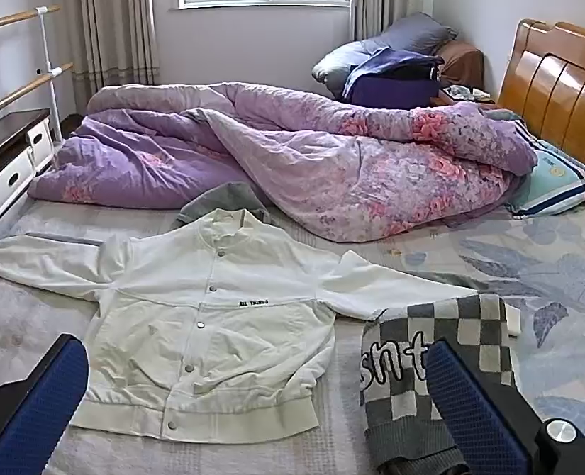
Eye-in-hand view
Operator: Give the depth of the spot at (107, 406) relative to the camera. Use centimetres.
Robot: 65.8 centimetres
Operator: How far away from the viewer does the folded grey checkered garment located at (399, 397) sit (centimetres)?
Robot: 65.1 centimetres
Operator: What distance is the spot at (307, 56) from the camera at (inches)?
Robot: 126.2 inches
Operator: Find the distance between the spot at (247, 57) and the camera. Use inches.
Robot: 125.8 inches
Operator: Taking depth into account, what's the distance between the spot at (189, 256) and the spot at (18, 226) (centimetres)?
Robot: 55.5 centimetres
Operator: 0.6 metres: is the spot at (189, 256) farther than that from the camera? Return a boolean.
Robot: true
